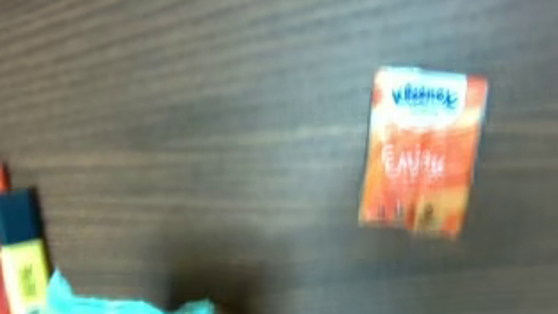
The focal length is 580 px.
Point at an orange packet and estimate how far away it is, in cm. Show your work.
Location: (428, 104)
Edges: (412, 231), (432, 72)
Size in pixels = sqrt((432 - 412)**2 + (231 - 72)**2) = 160 px
Actual size ~ 7.5 cm
Depth = focal length * actual size / size in pixels = 580 * 7.5 / 160 = 27.2 cm
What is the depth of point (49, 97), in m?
0.342
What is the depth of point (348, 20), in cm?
29.2
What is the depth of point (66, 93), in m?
0.339
